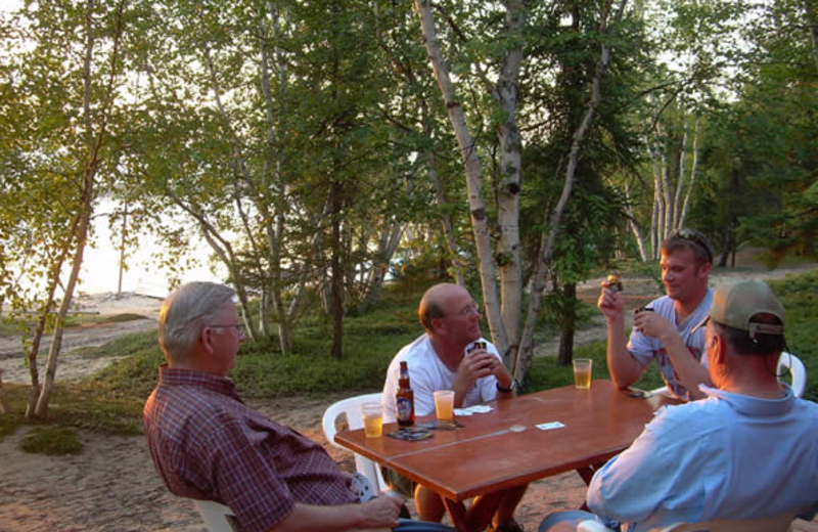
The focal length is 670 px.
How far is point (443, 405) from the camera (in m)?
3.354
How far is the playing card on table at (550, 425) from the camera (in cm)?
323.6
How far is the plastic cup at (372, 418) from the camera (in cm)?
318.6
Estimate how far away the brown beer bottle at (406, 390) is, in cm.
333.2
